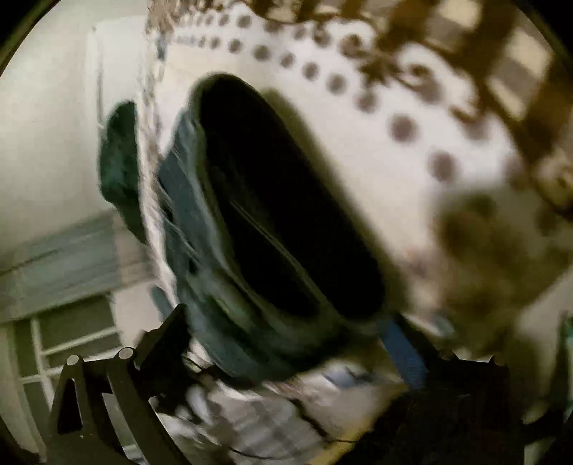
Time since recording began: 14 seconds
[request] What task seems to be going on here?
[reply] The gripper seems to be handling a dark piece of cloth, perhaps to pick it up or fold it.
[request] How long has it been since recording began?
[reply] It has been 14 seconds since recording began.
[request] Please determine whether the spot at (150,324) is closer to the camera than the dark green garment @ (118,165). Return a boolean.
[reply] false
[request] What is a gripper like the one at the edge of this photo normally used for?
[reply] It is normally used for grasping and moving objects.
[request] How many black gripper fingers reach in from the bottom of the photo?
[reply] Two black gripper fingers reach in from the bottom.
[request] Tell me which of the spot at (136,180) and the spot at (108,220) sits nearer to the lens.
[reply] the spot at (136,180)
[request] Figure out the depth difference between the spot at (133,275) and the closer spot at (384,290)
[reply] 1.66 meters
